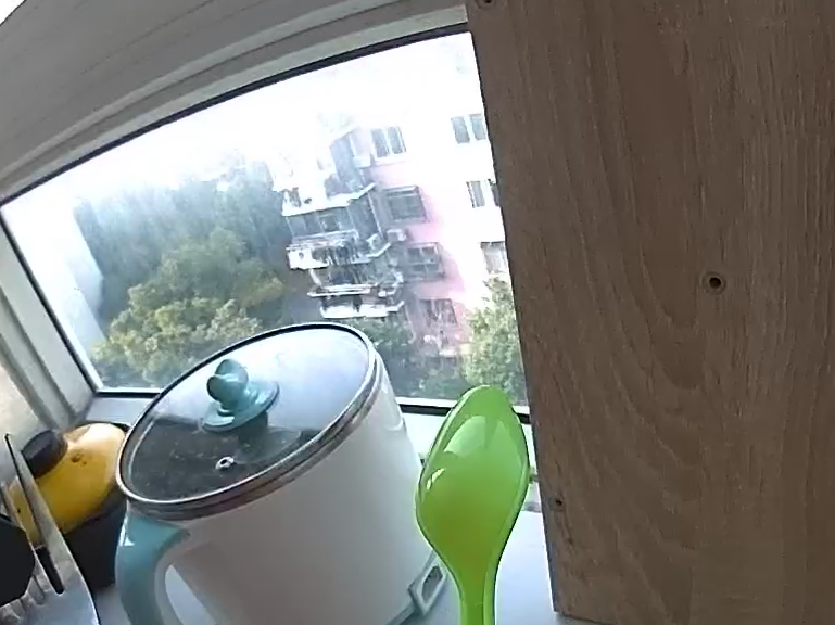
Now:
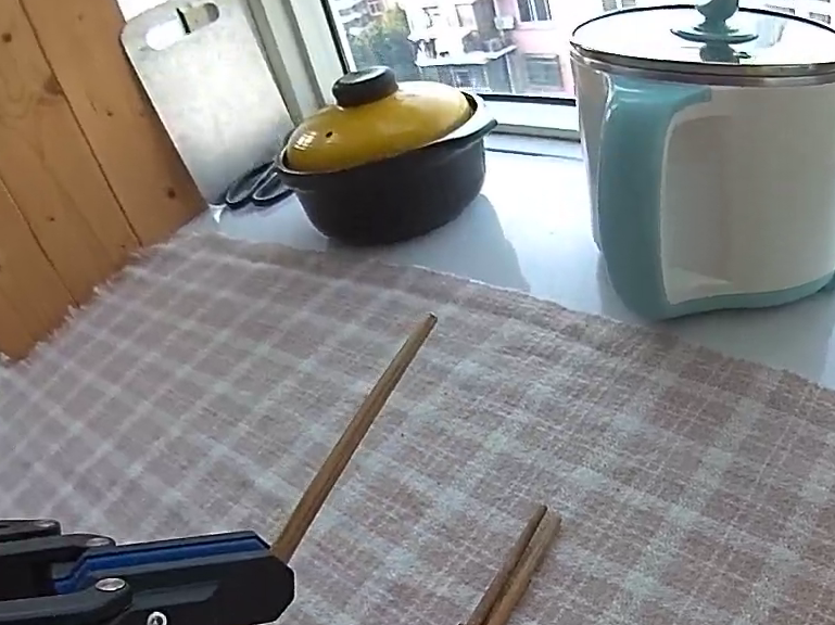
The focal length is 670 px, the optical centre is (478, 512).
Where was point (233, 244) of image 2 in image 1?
out of view
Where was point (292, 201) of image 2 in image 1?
hidden
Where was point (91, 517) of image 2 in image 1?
out of view
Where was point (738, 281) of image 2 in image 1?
out of view
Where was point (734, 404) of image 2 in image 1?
out of view
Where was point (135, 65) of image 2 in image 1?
out of view
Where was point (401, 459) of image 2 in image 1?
out of view
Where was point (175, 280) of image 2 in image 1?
out of view
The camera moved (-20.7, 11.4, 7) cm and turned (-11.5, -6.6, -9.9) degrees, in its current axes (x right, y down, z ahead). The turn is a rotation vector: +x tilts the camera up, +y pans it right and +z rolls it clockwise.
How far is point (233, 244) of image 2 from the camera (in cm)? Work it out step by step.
Same point in image 1: out of view, so can't triangulate
Estimated depth ≈ 53.2 cm
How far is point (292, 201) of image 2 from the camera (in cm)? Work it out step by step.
Same point in image 1: hidden, so can't triangulate
Estimated depth ≈ 57.2 cm
